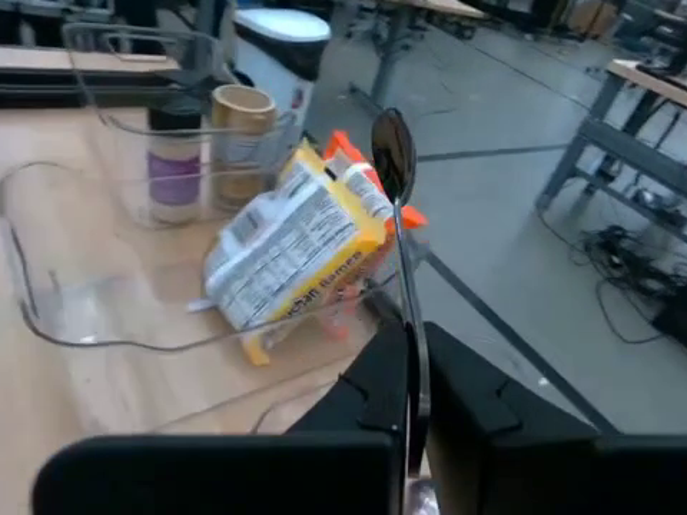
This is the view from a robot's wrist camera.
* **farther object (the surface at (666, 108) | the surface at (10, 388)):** the surface at (666, 108)
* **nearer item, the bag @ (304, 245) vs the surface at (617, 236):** the bag @ (304, 245)
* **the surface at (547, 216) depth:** 2.6 m
